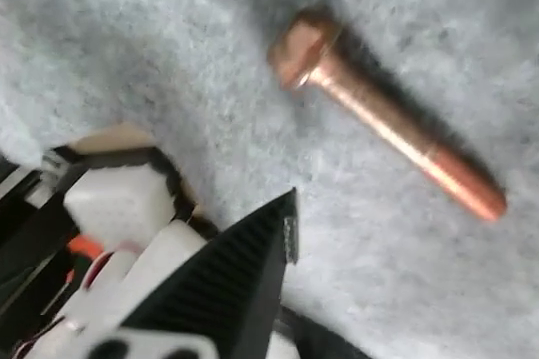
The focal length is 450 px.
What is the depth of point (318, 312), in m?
0.213
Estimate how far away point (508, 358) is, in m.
0.178
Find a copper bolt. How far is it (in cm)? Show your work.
Position in the image: (382, 114)
Edge pixels: (282, 35), (490, 173)
Size in the image = sqrt((490 - 282)^2 + (173 - 35)^2) = 250 px
Physical size: about 6.6 cm
Distance = focal length * physical size / size in the image = 450 * 6.6 / 250 = 11.9 cm
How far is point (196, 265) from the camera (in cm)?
10.1
